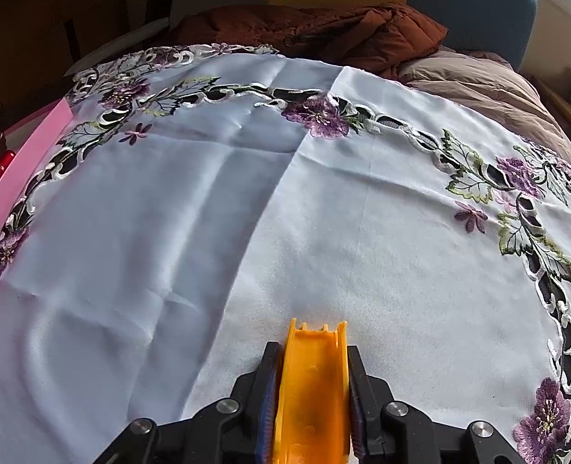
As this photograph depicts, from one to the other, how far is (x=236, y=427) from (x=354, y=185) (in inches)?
6.02

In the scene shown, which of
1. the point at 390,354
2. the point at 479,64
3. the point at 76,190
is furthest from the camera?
the point at 479,64

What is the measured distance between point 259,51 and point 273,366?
405mm

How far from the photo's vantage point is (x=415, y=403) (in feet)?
0.334

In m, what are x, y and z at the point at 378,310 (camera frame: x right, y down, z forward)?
(0.045, 0.037, 0.130)

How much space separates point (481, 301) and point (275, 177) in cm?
14.7

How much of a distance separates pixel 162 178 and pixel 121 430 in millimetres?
147

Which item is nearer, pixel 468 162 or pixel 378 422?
pixel 378 422

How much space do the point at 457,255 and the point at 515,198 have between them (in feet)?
0.382

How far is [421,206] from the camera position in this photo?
174mm

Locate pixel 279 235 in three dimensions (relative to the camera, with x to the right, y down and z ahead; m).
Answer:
(-0.003, 0.002, 0.152)

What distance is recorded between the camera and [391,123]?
23.2 centimetres

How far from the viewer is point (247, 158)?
18.9cm

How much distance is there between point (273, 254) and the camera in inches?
5.70

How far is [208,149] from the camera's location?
0.633ft

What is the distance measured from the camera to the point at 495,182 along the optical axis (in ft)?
0.662

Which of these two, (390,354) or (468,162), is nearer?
(390,354)

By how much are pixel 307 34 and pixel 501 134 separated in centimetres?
41.3

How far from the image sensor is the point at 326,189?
175mm

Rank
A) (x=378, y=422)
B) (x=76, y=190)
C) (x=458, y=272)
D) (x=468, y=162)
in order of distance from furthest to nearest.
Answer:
(x=468, y=162) → (x=76, y=190) → (x=458, y=272) → (x=378, y=422)

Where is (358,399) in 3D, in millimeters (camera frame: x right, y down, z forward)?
(22, 52, 76)

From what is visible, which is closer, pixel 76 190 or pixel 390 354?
pixel 390 354

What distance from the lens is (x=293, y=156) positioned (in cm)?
19.1
